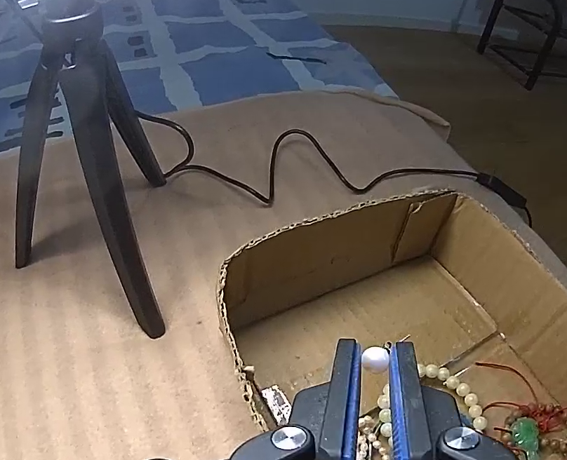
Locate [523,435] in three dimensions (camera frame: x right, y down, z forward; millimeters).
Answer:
(126, 113, 189)

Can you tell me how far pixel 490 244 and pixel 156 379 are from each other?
0.213m

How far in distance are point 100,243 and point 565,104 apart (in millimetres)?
1714

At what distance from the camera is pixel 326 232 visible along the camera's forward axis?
231mm

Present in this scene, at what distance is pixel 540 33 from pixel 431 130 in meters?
2.044

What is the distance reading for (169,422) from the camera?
8.08 inches

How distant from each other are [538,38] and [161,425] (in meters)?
2.438

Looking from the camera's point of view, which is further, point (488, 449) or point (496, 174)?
point (496, 174)

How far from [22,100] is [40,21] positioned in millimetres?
341

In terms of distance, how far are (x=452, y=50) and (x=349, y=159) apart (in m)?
1.493

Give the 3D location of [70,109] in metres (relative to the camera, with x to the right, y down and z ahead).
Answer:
(-0.106, -0.058, 0.188)

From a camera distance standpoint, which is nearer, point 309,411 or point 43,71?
point 309,411

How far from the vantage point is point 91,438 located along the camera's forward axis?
0.632 ft

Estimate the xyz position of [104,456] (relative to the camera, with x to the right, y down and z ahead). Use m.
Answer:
(-0.098, 0.112, 0.187)

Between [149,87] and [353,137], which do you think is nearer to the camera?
[353,137]

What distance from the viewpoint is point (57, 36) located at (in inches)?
6.60

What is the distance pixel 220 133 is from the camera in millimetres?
381

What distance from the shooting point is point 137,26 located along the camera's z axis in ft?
1.973

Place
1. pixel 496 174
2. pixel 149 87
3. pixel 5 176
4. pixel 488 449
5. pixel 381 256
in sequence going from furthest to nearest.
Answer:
pixel 496 174 > pixel 149 87 > pixel 5 176 > pixel 381 256 > pixel 488 449

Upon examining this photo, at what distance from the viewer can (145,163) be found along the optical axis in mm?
307

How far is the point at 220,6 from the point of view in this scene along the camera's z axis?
0.694 m

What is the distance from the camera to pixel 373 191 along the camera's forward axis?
346 millimetres

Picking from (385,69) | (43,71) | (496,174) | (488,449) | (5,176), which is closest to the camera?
(488,449)
